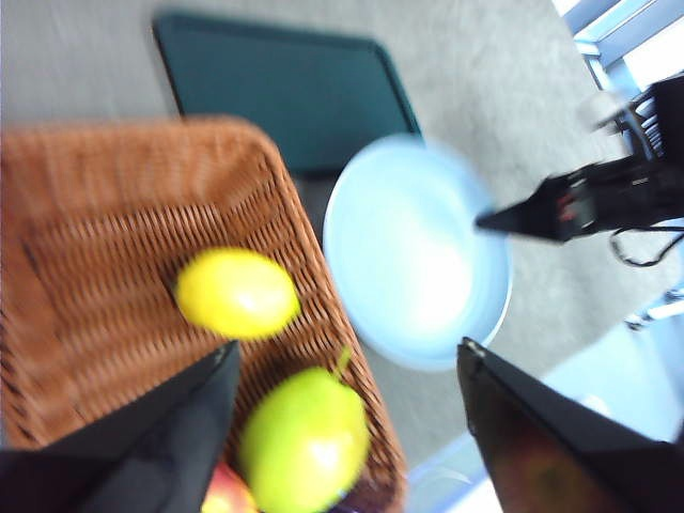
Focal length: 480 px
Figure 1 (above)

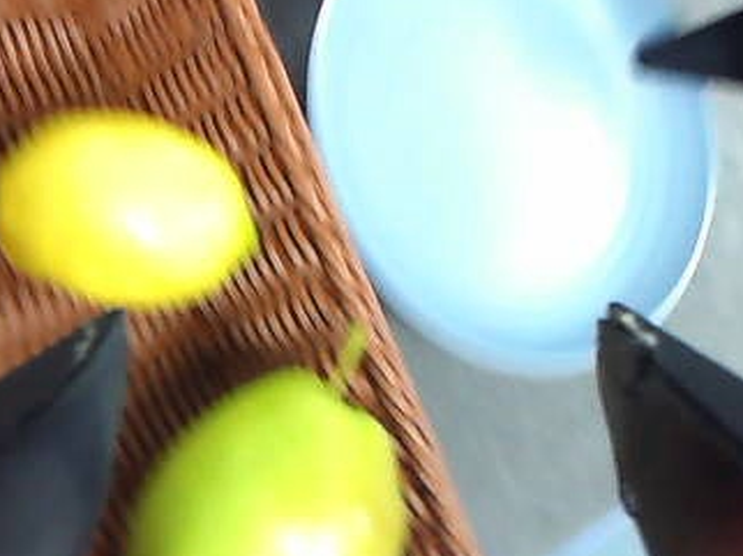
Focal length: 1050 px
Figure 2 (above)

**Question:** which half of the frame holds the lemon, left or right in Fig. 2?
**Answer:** Left

